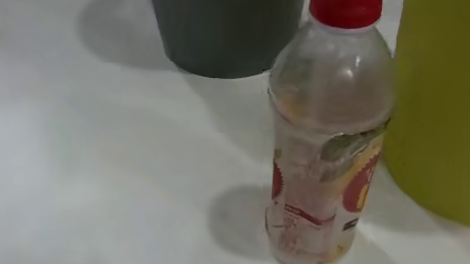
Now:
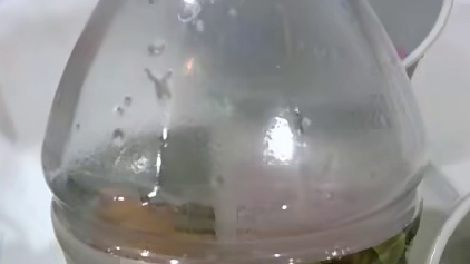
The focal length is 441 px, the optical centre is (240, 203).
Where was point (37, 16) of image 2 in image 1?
out of view
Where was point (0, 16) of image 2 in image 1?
out of view
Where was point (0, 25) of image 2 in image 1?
out of view
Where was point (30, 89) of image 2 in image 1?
out of view
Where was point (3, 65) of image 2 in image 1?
out of view
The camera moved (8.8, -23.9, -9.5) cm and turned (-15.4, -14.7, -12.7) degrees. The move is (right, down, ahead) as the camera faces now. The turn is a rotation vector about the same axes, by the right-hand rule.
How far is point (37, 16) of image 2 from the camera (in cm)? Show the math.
Match in image 1: out of view, so can't triangulate
Depth ≈ 66.3 cm
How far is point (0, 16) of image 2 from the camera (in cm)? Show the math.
Match in image 1: out of view, so can't triangulate
Depth ≈ 67.2 cm
